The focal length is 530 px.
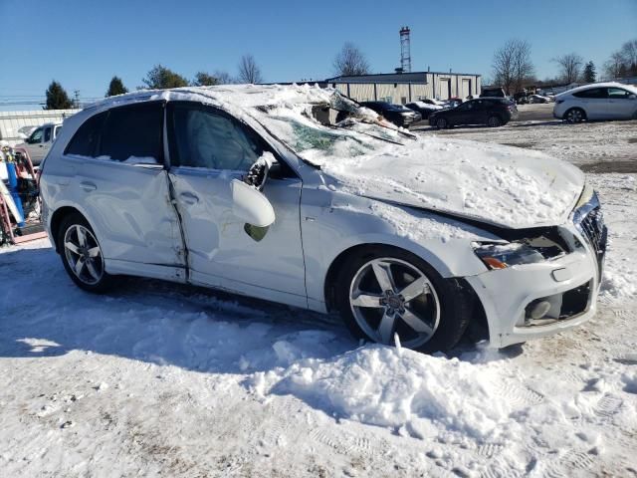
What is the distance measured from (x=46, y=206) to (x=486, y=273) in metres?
3.99

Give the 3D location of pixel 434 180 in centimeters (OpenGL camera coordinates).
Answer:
(71, 36, -321)

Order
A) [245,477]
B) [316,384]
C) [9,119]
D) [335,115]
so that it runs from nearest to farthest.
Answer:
[245,477] < [316,384] < [335,115] < [9,119]

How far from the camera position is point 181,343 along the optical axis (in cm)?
363

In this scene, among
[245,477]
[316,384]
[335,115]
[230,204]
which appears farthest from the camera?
[335,115]

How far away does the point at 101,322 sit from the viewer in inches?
162

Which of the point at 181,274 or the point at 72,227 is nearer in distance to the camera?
the point at 181,274

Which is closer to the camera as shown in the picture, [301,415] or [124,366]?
[301,415]

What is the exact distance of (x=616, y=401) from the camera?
8.64 feet

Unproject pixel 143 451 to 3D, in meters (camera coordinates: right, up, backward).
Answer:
(-0.86, -1.04, -2.58)

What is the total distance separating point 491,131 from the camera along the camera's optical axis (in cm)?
2038

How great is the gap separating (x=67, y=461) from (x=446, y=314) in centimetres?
208

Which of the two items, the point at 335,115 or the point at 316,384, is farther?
the point at 335,115

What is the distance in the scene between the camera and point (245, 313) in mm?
4090

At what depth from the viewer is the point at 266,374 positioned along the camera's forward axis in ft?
10.2

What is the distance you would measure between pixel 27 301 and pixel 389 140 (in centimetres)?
349

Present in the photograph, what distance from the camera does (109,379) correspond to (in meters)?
3.29

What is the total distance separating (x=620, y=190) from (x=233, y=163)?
20.5 ft

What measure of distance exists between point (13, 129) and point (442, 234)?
32900 millimetres

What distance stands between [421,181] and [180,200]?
5.75 ft

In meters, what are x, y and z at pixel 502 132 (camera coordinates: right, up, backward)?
(6.77, 3.91, -19.39)

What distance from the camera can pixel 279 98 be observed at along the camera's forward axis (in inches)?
163

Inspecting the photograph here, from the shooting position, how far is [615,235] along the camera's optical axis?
5.40m
